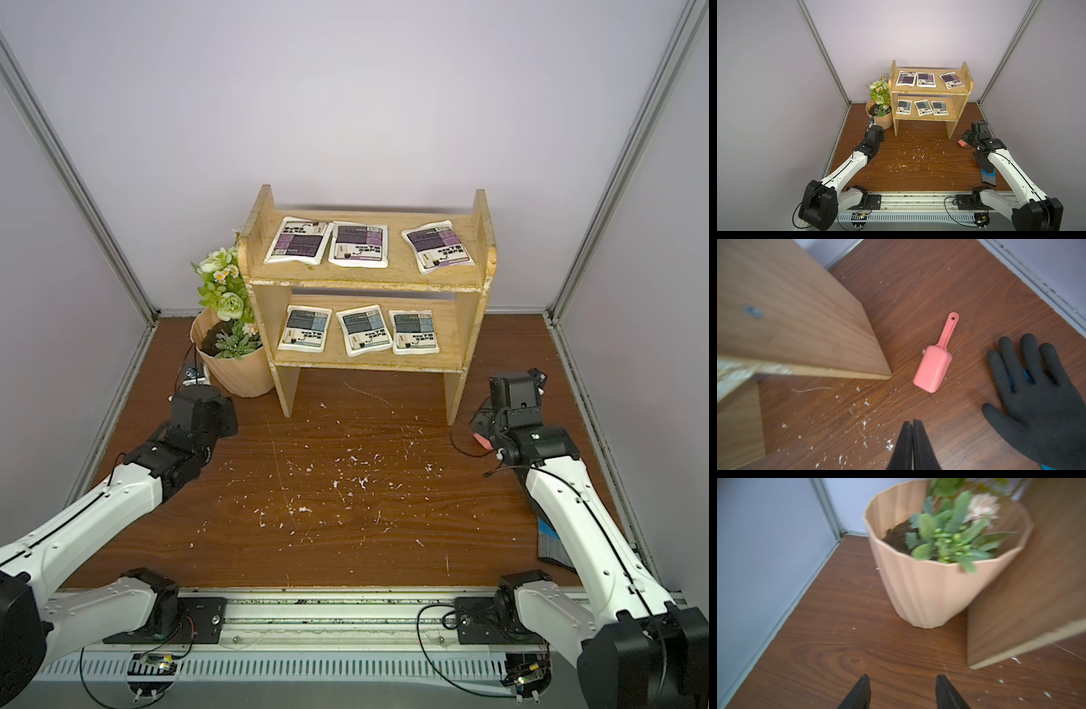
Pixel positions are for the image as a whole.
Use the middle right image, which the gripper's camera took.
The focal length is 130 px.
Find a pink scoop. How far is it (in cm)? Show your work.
Pixel: (933, 367)
Edges: (923, 389), (956, 313)
Apparent size = √((956 − 923)² + (389 − 313)²) = 83 px
Actual size ≈ 16.7 cm
Distance from the camera = focal length × actual size ÷ apparent size = 130 × 16.7 ÷ 83 = 26.2 cm
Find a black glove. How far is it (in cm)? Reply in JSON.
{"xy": [1036, 398], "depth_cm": 19.2}
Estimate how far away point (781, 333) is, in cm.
11.3
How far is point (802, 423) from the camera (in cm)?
32.1
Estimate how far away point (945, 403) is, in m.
0.25
